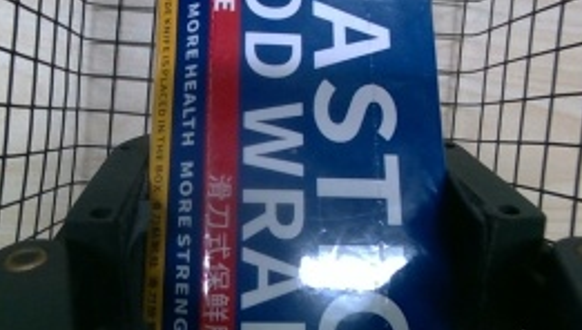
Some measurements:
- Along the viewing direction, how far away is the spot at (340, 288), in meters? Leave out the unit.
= 0.079
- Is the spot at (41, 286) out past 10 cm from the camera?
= no
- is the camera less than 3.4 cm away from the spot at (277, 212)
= no
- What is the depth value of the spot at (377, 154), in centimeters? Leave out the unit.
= 8.4
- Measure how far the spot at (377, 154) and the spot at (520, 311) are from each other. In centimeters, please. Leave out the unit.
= 3.2
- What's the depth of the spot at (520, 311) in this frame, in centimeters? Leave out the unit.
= 8.0
